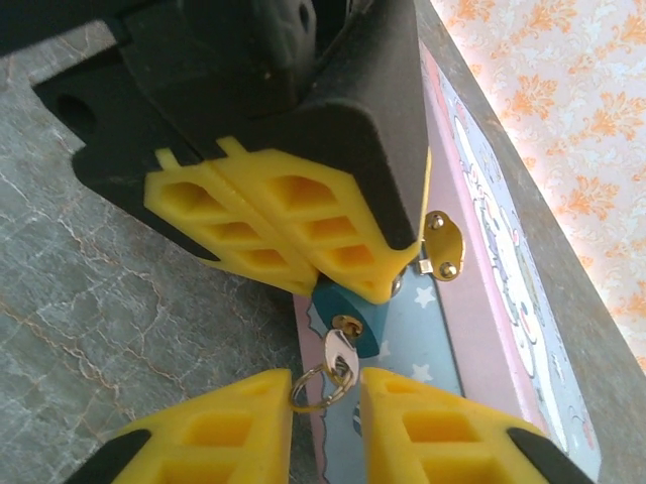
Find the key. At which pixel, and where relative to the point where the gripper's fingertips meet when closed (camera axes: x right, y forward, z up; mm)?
[339, 355], offset (3, 1, 7)

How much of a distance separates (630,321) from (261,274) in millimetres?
555

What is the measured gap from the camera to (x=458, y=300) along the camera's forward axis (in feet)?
0.385

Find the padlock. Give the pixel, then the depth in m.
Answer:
(348, 306), 0.096 m

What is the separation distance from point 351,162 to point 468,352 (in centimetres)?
8.2

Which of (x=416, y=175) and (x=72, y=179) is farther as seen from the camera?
(x=72, y=179)

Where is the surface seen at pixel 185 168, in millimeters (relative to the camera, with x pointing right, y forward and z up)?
(-22, 60, 11)

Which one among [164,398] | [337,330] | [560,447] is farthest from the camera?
[164,398]

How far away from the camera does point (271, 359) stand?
183mm

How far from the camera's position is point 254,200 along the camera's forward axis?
2.60 inches

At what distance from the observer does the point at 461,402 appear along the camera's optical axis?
0.073 m

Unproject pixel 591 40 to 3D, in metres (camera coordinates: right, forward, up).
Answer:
(0.294, 0.433, 0.220)

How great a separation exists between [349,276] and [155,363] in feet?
0.344

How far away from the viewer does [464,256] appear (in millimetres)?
120

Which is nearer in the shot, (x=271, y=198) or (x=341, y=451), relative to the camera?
(x=271, y=198)

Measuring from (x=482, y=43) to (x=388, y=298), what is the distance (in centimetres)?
51.7

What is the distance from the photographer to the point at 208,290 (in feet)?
0.581

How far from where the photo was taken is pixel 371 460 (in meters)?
0.074

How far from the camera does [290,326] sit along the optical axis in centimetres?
19.5
